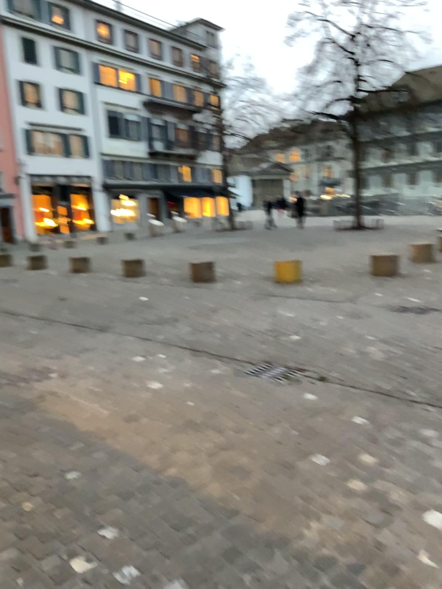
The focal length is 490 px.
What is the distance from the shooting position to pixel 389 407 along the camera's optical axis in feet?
11.5

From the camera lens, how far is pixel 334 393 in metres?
3.82

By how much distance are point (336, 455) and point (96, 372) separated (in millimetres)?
2557

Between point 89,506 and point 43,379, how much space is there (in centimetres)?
227

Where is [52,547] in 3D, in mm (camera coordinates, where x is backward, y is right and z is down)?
(-2131, -723, 1124)

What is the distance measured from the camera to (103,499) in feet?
8.13

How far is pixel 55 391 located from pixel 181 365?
1.19 meters

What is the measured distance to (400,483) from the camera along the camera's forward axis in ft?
8.20

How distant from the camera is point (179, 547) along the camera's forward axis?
208cm

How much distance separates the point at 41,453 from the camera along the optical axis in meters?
3.02

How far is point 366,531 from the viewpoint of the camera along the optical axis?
2.14 m

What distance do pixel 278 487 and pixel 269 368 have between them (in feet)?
6.72

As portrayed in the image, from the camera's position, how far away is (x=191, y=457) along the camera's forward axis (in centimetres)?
289

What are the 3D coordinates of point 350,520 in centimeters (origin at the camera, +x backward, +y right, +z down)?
(-222, 59, 105)

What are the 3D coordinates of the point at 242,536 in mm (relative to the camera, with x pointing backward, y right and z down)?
(-2146, 95, 1081)

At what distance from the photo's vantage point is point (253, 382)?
13.8ft

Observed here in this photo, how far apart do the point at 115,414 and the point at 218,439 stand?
0.89m
